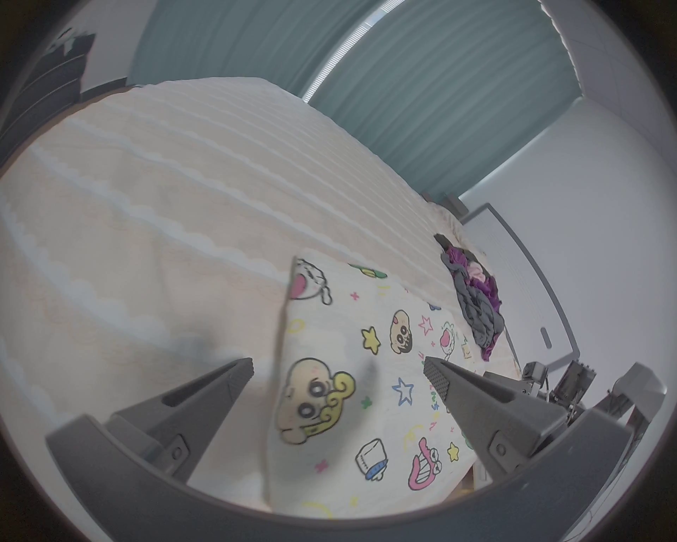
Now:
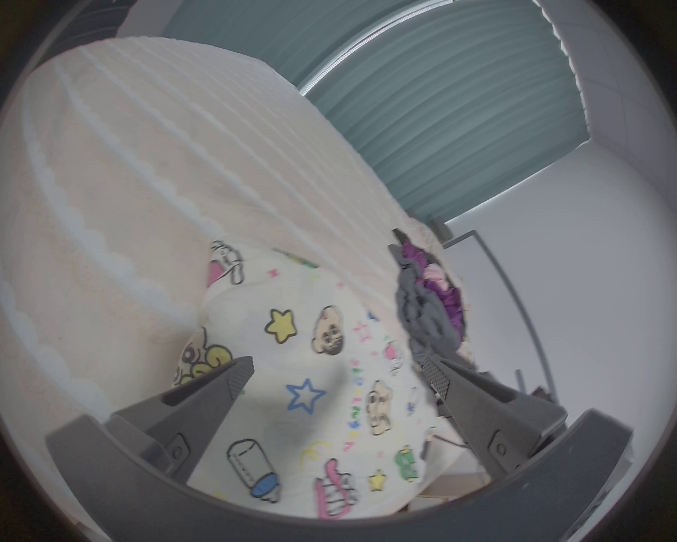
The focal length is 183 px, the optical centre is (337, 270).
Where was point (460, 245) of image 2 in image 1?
[477, 220]
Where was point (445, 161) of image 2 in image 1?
[452, 141]
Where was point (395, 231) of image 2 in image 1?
[436, 236]
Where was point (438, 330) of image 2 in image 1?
[490, 321]
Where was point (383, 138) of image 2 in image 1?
[390, 129]
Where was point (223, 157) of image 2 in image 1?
[372, 255]
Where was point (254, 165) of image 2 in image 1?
[382, 248]
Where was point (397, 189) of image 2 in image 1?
[410, 175]
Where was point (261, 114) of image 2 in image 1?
[335, 169]
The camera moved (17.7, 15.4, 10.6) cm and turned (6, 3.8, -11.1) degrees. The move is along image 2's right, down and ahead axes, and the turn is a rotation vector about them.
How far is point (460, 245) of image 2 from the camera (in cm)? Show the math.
In image 1: (477, 220)
Lens distortion: too large to triangulate
Estimated depth ~ 144.3 cm
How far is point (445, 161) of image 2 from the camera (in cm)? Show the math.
In image 1: (452, 141)
Lens distortion: too large to triangulate
Estimated depth ~ 130.3 cm
